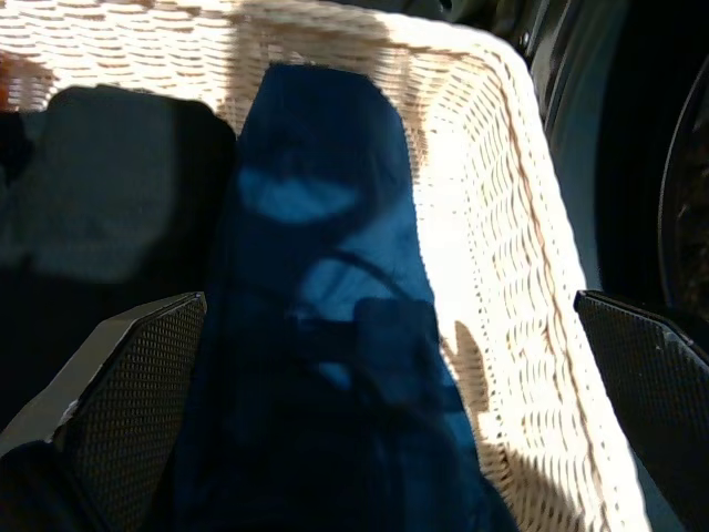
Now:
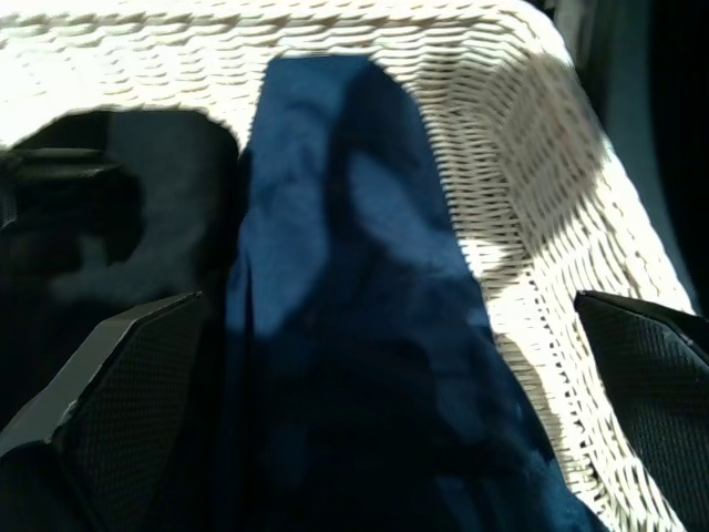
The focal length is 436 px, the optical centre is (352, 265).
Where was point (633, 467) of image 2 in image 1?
[535, 456]
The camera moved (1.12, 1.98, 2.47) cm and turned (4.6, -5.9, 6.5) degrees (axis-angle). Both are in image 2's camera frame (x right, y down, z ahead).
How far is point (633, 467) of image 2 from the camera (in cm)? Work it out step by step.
In image 1: (535, 456)
Lens distortion: small
With the camera's turn undone = (535, 456) rotated by (-4.6, 5.9, -6.5) degrees = (624, 484)
Parallax in y = 484 - 467 = 17 px
Pixels from centre = 484 - 265 = 219 px
Depth = (focal length * move down - pixels from centre * move ahead) / parallax = (436 * 1.98 - 219 * 2.47) / 17 = (863.28 - 540.93) / 17 = 322.35 / 17 = 19.0 cm
